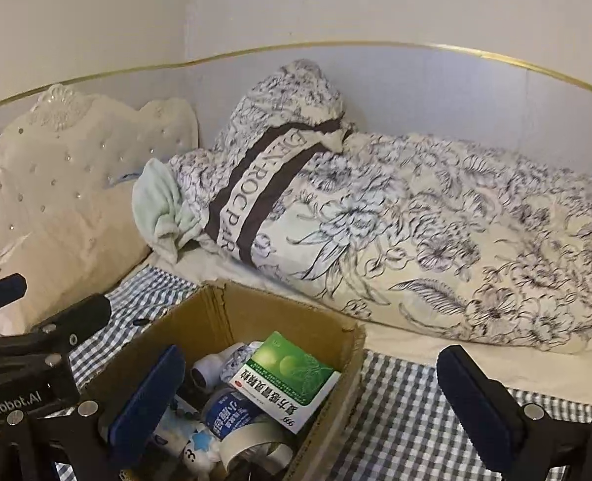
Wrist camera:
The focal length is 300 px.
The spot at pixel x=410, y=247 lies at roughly 19 inches from the camera.
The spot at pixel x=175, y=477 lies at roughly 11 inches from the camera.
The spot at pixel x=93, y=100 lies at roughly 44 inches from the camera.
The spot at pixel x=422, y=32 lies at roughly 34 inches from the camera.
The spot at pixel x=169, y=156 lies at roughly 60 inches from the camera.
